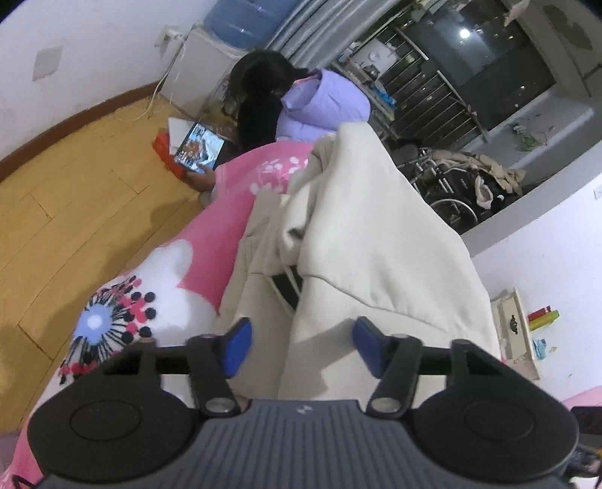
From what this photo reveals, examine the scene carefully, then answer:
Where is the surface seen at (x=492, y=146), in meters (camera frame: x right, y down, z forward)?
(1.894, -1.143, 2.205)

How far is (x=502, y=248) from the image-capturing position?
55.82 inches

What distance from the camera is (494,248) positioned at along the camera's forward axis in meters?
1.442

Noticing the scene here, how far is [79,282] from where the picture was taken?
0.538m

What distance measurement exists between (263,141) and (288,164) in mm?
363

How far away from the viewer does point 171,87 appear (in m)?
0.925

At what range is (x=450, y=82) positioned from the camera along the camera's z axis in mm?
2108

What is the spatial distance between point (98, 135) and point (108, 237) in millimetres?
412

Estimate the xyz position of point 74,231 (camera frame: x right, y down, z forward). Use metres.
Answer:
(-0.625, -0.075, 0.570)

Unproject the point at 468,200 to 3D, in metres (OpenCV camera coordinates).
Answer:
(1.147, -0.413, 1.700)

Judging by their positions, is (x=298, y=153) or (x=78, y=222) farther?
(x=78, y=222)

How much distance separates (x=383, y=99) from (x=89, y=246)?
5.943ft

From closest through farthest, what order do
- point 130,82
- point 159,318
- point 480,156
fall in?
point 159,318, point 130,82, point 480,156

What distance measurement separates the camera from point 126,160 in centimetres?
75.9

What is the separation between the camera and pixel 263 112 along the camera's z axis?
0.662 metres

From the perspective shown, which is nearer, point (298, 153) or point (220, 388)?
point (220, 388)

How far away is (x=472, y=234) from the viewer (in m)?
1.644

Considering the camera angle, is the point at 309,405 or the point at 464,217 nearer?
the point at 309,405

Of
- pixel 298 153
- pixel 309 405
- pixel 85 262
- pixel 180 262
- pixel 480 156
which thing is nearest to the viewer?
pixel 309 405

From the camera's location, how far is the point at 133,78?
0.725m

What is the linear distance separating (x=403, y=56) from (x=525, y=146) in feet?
4.654

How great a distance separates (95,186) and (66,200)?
4.32 inches

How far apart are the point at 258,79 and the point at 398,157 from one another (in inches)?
59.69
